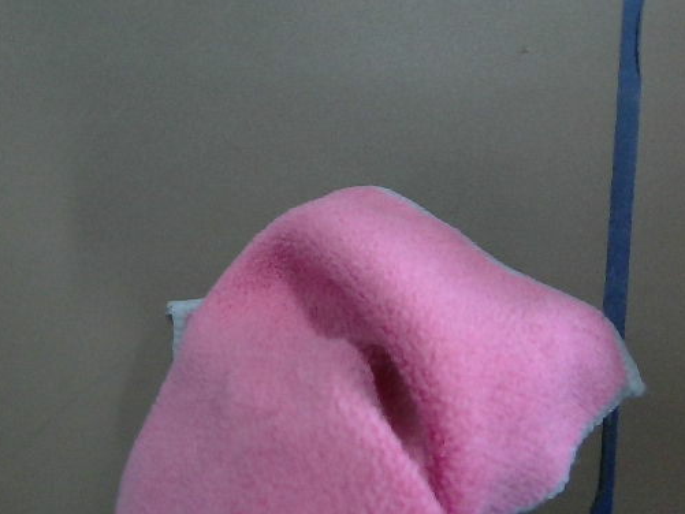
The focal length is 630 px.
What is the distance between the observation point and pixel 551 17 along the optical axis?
0.27 meters

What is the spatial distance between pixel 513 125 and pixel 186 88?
140mm

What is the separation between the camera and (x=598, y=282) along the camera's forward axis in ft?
0.89

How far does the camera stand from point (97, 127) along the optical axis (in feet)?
0.88

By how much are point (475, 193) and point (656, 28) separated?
10.5cm

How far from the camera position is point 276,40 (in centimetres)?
26.7

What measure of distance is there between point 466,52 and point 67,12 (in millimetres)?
170

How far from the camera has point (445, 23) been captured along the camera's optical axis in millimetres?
268

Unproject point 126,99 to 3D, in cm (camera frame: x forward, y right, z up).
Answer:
(26.7, -9.1, 6.7)

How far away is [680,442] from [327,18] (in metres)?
0.24

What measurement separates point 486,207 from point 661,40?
103mm

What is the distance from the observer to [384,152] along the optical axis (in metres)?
0.27

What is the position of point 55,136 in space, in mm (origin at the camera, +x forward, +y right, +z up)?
(267, -121, 51)

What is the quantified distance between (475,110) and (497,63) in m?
0.02

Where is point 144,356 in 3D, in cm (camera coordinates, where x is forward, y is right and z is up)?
(26.9, -8.4, -4.2)

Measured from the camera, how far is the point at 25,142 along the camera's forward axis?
267mm

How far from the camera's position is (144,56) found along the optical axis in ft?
0.87

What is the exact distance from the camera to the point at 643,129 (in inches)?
10.60
